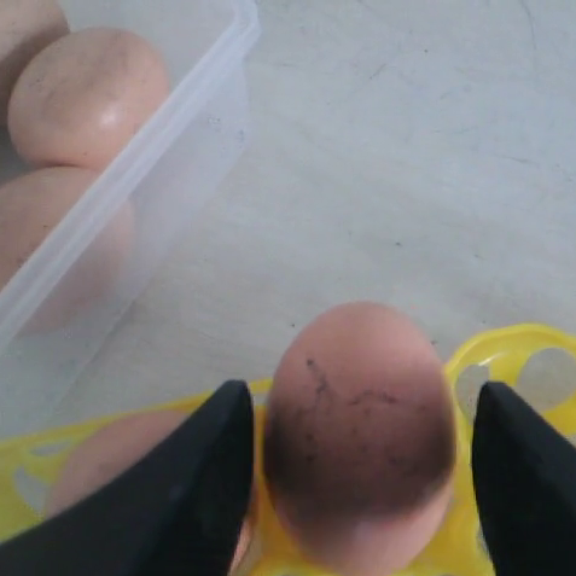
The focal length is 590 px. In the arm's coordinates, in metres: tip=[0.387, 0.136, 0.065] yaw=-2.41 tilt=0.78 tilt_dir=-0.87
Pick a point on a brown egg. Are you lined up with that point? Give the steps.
Brown egg: pixel (358, 423)
Going straight down, the gripper lands at: (366, 422)
Gap right in the image ~ -0.003 m
Gap up in the image ~ -0.004 m
Image right, in the arm's axes = (cos(yaw), sin(yaw)) = (cos(-2.41), sin(-2.41)) = (-0.744, -0.668)
Image up, in the arm's axes = (-sin(yaw), cos(yaw)) = (0.668, -0.744)
Move = gap right * image right + gap up * image up = -0.003 * (-0.744, -0.668) + (-0.004) * (0.668, -0.744) = (0.000, 0.005) m
Target = tip + move = (0.387, 0.136) + (0.000, 0.005) = (0.387, 0.141) m
Distance to move = sqrt(0.000**2 + 0.005**2) = 0.005 m
Lined up (within 0.02 m)? 0.005 < 0.02, so yes
